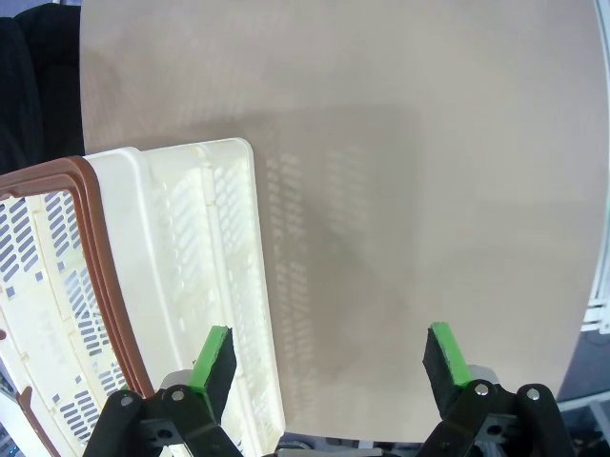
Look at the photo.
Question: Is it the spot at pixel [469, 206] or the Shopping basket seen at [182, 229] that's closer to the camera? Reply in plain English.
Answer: Pretty sure it's the Shopping basket seen at [182, 229].

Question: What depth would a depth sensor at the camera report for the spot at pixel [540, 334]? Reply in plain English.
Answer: It's roughly 30.3cm from the lens.

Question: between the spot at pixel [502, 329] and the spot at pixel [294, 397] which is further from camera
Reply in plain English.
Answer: Farther: the spot at pixel [294, 397]

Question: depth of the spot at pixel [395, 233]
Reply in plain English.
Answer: Close to 31.3cm.

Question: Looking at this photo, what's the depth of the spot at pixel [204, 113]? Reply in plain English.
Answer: Maybe 32.2cm.

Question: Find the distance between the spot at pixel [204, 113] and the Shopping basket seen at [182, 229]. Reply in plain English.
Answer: Just about 15.9cm.

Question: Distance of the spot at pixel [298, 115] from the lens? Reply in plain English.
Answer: 30.2cm or so.

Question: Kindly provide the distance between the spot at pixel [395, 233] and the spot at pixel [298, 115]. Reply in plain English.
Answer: I get 14.0cm.

